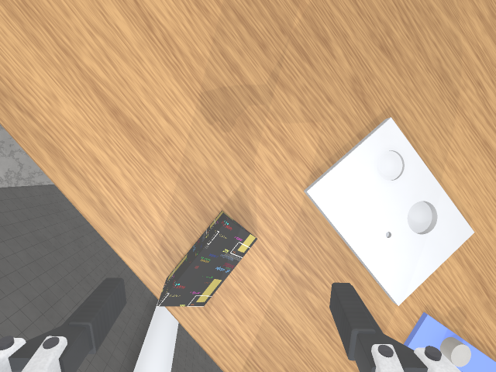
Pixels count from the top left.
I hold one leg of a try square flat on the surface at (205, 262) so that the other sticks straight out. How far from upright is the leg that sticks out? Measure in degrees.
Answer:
53
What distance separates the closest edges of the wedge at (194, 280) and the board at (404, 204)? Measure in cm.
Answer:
8
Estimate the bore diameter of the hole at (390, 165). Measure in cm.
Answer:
4
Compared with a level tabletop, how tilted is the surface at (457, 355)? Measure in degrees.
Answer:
0
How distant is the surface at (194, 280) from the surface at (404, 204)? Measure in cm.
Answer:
28
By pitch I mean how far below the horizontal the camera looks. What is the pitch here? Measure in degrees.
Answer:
81
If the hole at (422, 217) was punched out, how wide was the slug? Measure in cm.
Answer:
4
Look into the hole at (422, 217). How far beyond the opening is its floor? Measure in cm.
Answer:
1
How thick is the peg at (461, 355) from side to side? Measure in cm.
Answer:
3
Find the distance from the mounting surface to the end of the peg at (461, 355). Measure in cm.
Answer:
2
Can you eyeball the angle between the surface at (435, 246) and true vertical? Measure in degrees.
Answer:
90
